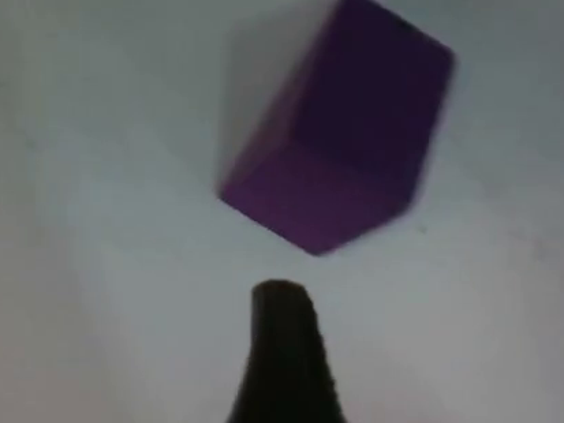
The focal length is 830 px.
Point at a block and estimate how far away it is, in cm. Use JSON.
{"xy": [337, 123], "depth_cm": 16.8}
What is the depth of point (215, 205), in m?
0.20
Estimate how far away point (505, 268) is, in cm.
19.6
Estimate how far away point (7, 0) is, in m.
0.19
